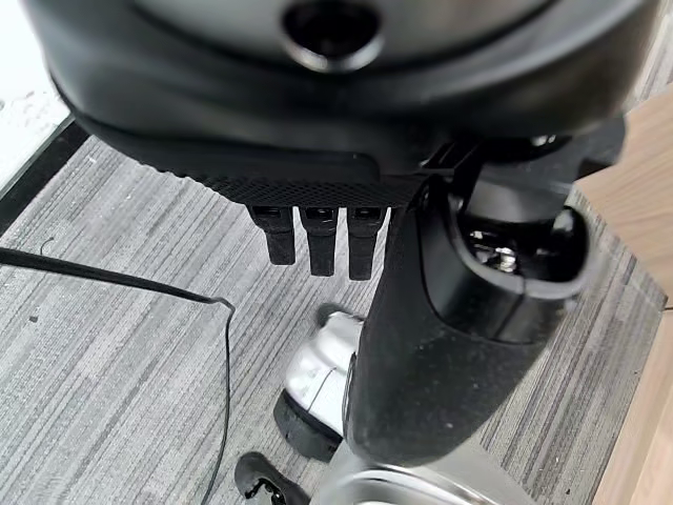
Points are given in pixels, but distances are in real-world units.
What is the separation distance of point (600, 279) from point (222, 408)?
759 millimetres

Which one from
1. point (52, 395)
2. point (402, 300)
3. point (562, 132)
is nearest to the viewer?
point (562, 132)

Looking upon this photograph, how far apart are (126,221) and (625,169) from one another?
0.854m

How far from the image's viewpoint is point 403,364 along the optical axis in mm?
85

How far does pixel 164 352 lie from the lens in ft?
1.693

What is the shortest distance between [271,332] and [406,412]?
48.0cm

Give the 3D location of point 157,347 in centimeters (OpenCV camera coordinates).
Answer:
(-31.4, 13.4, 51.5)

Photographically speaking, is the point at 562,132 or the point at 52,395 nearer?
the point at 562,132

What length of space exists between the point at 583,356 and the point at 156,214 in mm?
826

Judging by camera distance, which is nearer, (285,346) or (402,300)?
(402,300)

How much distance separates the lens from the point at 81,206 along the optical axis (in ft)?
1.720

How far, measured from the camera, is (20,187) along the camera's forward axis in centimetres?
50.9

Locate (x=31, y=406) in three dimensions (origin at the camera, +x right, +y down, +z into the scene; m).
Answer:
(-0.488, 0.216, 0.477)

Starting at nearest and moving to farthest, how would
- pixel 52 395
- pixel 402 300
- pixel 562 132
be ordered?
pixel 562 132
pixel 402 300
pixel 52 395

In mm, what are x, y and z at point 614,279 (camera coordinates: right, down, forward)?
(542, 30, 657)

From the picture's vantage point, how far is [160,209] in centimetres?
54.3

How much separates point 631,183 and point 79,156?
950mm

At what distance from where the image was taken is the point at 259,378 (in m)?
0.533

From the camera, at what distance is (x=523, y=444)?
575 mm

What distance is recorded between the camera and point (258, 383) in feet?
1.745

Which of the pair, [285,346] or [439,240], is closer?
[439,240]

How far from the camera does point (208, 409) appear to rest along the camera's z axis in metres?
0.516

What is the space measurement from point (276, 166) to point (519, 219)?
49 millimetres
